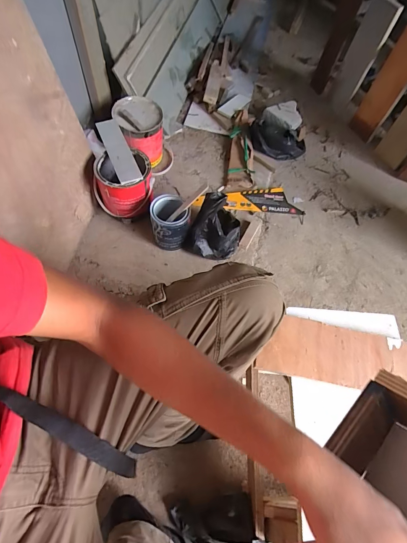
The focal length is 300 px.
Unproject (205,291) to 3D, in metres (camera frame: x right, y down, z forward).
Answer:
(0.002, 0.027, 0.402)

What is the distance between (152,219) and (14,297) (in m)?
0.582

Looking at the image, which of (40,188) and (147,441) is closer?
(147,441)

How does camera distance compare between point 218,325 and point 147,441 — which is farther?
point 147,441

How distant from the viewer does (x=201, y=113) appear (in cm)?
116.5

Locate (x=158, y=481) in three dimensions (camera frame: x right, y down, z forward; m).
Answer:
(-0.101, 0.466, 0.656)

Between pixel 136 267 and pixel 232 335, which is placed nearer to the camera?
pixel 232 335

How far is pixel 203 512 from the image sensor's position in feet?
2.007

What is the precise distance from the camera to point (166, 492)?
0.642 metres

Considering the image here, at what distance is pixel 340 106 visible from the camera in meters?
1.239

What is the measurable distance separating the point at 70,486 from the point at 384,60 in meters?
1.446

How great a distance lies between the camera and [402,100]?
104.5cm

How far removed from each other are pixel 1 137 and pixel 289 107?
0.971m

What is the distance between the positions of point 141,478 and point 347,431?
551mm

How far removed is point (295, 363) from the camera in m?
0.524

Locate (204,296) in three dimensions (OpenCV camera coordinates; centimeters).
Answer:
(0.1, 3.4, 39.9)

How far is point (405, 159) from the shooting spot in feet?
3.495

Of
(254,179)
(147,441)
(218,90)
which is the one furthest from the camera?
(218,90)

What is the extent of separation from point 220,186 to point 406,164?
65.6 centimetres

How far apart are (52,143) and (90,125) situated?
1.062 feet

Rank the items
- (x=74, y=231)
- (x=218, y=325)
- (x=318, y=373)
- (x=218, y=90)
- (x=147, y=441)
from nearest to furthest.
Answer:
(x=218, y=325) < (x=318, y=373) < (x=147, y=441) < (x=74, y=231) < (x=218, y=90)

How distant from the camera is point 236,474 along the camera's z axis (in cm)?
67.7

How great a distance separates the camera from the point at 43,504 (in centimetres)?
33.6
